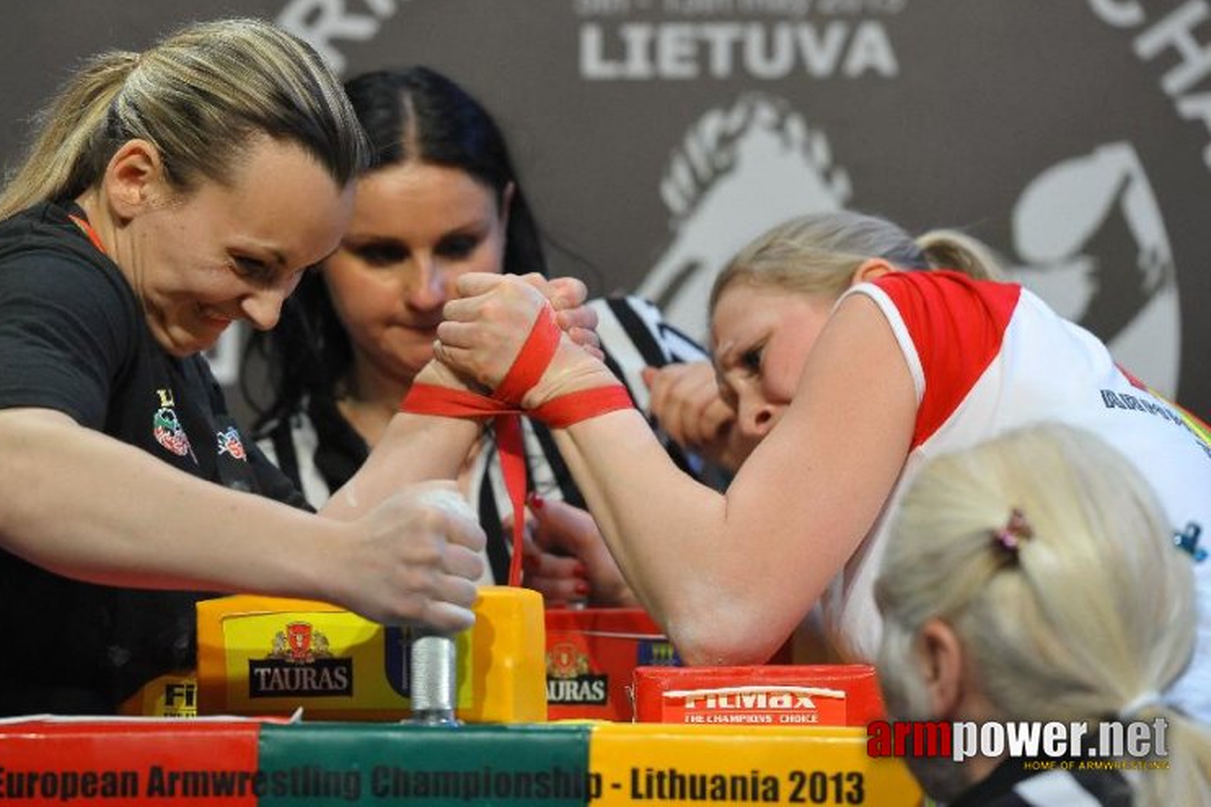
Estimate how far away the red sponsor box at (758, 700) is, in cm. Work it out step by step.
Opposite edges: (633, 695), (879, 695)
Actual span ≈ 17.0 cm
Span in the image = 879 - 633 = 246 px
Focal length ≈ 5680 px
Distance from the camera = focal length × actual span / span in the image = 5680 × 17.0 / 246 = 392.5 cm
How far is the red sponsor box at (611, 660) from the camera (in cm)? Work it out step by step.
Opposite edges: (546, 663), (681, 663)
Actual span ≈ 10.3 cm
Span in the image = 681 - 546 = 135 px
Distance from the camera = focal length × actual span / span in the image = 5680 × 10.3 / 135 = 433.4 cm
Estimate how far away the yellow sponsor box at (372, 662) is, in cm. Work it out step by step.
Opposite edges: (197, 653), (547, 653)
Actual span ≈ 24.4 cm
Span in the image = 547 - 197 = 350 px
Distance from the camera = focal length × actual span / span in the image = 5680 × 24.4 / 350 = 396.0 cm
